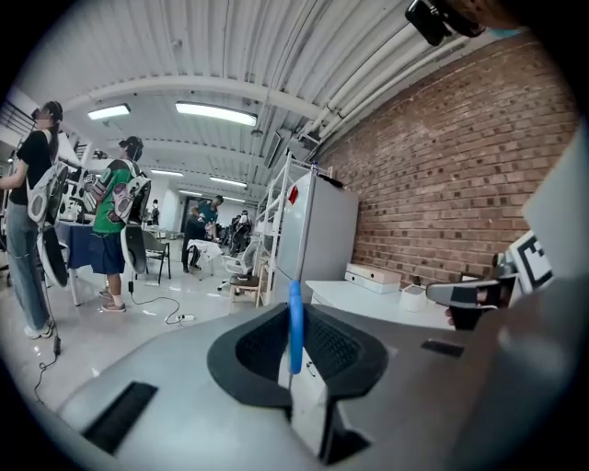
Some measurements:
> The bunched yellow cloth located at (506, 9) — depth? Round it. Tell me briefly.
There isn't a bunched yellow cloth in this view.
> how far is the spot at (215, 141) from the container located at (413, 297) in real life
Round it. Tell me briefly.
The 3D distance between the container located at (413, 297) and the spot at (215, 141) comes to 401 cm.
